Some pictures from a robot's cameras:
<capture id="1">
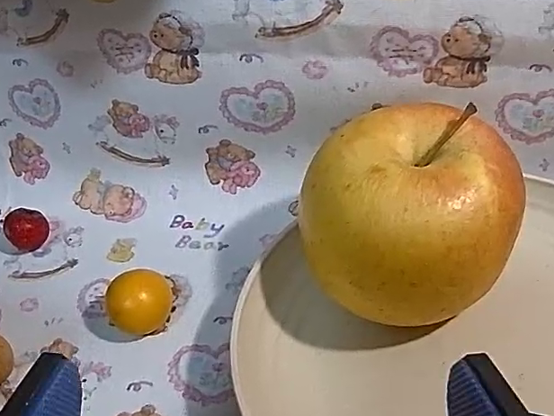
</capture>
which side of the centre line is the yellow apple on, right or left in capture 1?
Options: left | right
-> right
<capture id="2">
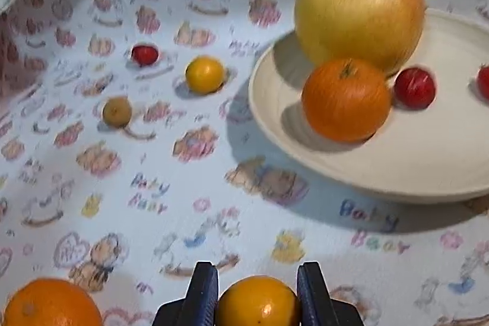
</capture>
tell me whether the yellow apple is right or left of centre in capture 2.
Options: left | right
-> right
